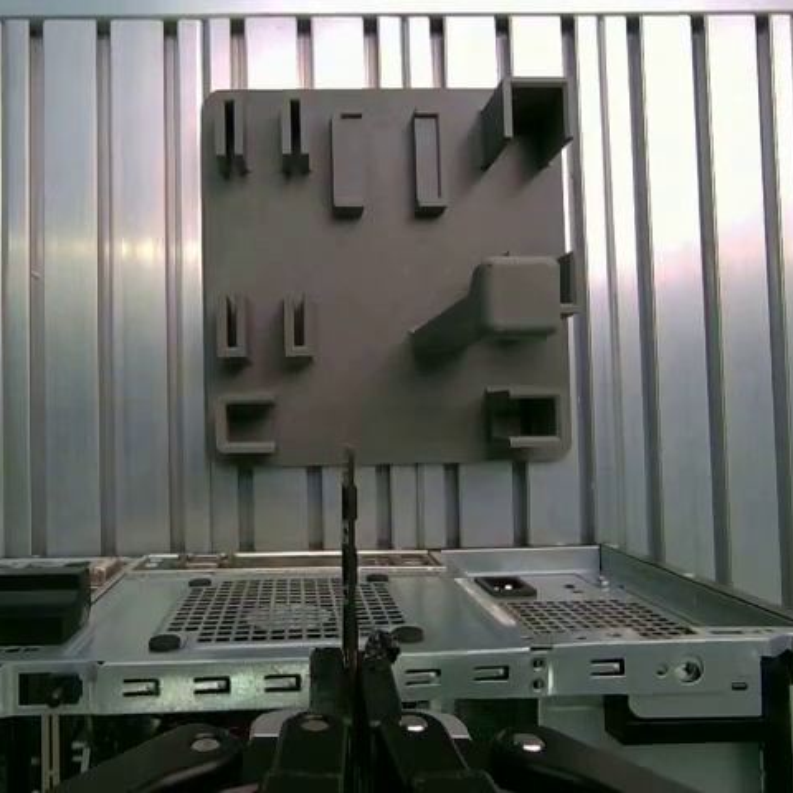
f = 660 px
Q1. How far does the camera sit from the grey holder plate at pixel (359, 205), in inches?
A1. Estimated at 14.4 in.

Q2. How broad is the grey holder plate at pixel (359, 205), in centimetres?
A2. My estimate is 20.0 cm.

